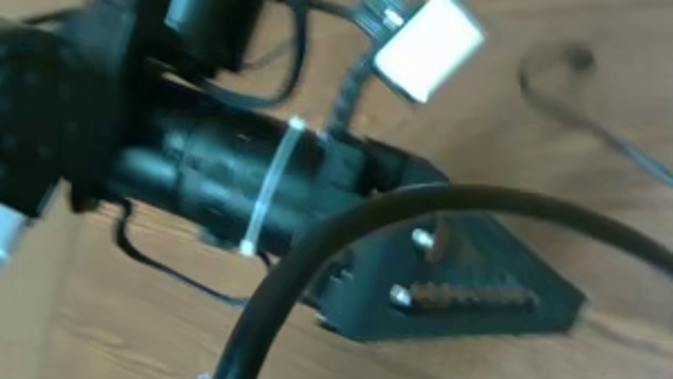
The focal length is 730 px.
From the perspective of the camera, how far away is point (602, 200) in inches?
19.61

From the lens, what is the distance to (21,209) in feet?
0.86

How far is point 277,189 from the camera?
293mm

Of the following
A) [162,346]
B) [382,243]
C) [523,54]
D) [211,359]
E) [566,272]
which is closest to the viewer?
[382,243]

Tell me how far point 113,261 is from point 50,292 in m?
0.14

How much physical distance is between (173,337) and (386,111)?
33.3 cm

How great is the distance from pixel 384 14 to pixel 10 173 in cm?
16.1

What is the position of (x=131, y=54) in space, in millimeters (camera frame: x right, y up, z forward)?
(-84, 55, 287)

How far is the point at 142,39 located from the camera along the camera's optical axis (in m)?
0.29

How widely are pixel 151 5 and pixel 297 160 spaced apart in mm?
86

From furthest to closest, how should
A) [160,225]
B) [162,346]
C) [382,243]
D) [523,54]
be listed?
[160,225] > [162,346] > [523,54] > [382,243]

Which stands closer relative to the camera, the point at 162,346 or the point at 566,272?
the point at 566,272

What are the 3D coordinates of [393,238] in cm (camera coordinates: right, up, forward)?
(1.8, -1.7, 25.5)

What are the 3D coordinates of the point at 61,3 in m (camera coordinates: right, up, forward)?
(-0.361, 0.245, 0.909)

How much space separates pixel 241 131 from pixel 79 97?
2.68 inches

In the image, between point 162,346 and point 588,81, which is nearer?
point 588,81

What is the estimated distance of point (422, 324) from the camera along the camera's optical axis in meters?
0.26

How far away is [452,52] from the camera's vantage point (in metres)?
0.30

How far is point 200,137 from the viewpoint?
297mm

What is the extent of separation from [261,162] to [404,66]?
0.07 m

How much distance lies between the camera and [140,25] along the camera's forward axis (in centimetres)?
28.5

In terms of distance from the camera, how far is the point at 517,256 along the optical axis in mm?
266

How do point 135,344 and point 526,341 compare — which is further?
point 135,344
